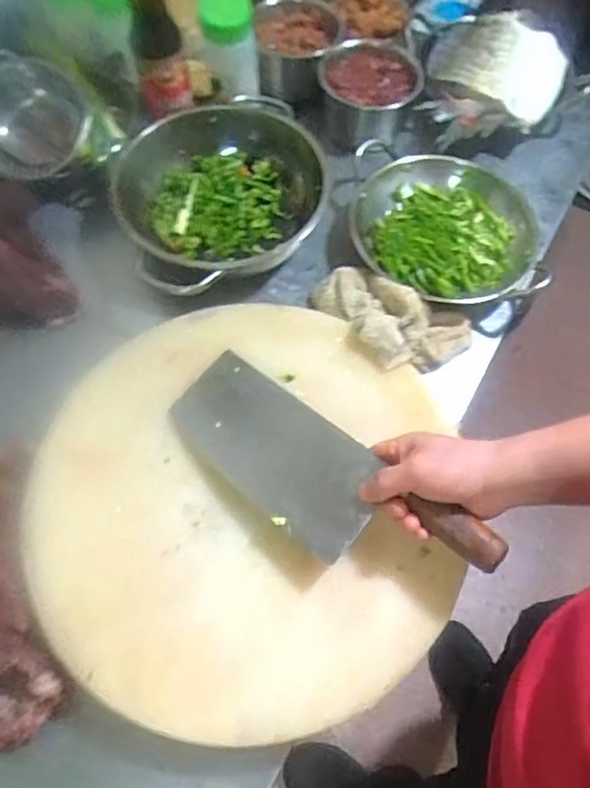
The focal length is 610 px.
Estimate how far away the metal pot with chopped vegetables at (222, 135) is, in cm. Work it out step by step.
Edge pixels: (109, 196), (328, 196)
Physical size ≈ 26.2 cm
Size in the image = 328 - 109 = 219 px
Depth = focal length * physical size / size in the image = 610 * 26.2 / 219 = 73.0 cm
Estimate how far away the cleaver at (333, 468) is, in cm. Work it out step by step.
Edge pixels: (199, 377), (490, 573)
Physical size ≈ 32.3 cm
Size in the image = sqrt((490 - 199)^2 + (573 - 377)^2) = 351 px
Depth = focal length * physical size / size in the image = 610 * 32.3 / 351 = 56.1 cm
